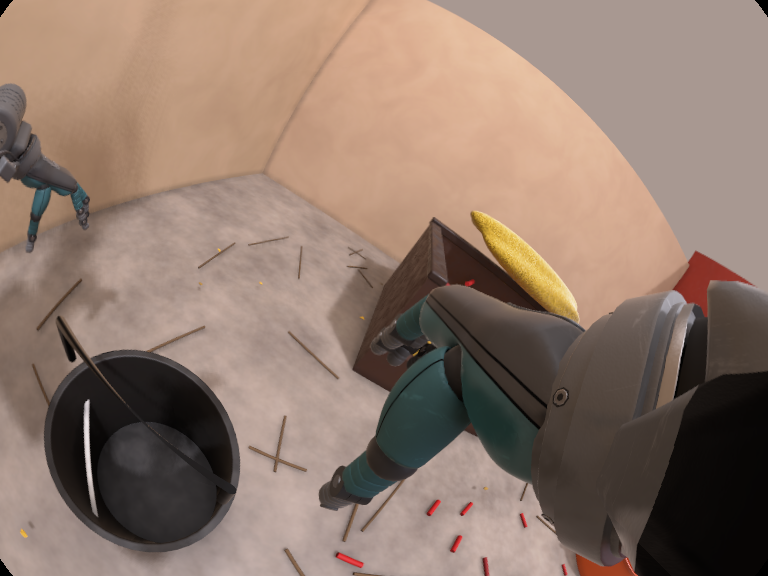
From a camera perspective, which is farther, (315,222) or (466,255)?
(315,222)

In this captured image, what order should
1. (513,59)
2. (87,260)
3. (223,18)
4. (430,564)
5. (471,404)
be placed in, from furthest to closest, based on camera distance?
(513,59) > (223,18) > (87,260) > (430,564) > (471,404)

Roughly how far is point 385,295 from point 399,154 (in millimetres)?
1087

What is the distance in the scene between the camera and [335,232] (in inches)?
77.97

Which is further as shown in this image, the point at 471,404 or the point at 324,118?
the point at 324,118

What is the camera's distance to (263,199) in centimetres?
173.1

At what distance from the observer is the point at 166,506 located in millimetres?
350

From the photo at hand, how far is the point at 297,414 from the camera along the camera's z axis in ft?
2.55

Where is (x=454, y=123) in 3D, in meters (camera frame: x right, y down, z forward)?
(0.496, -1.156, 1.719)

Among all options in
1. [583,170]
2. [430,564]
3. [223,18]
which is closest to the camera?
[430,564]

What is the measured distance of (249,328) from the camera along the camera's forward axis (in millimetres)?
917

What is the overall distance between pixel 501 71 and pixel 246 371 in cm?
230.7

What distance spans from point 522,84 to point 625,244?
5.154ft

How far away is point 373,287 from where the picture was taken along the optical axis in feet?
5.51

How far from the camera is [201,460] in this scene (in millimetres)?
491

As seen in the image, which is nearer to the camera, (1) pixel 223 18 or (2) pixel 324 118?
(1) pixel 223 18

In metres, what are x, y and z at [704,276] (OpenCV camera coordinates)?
(3.104, -0.111, 1.458)

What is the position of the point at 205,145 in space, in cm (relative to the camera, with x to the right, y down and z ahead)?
(-100.4, -80.1, 123.2)

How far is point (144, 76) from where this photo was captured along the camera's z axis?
57.7cm

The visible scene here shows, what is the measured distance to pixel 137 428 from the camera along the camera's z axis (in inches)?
17.07

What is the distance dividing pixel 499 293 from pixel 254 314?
4.428ft

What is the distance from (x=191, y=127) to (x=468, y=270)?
5.642ft

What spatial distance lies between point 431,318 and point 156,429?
29.39 inches
